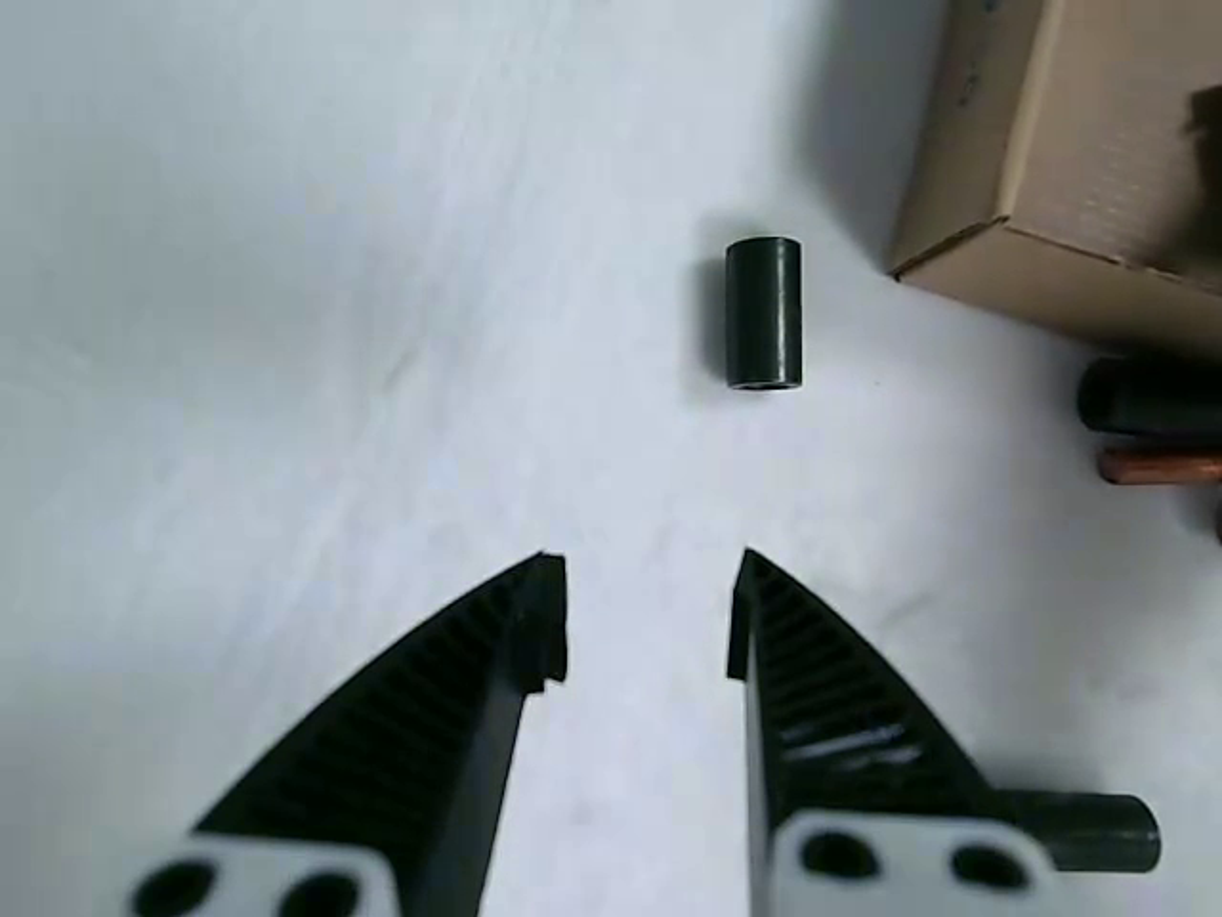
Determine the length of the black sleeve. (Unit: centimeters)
3.7 cm
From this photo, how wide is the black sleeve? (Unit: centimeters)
1.8 cm
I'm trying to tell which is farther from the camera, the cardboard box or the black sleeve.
the cardboard box
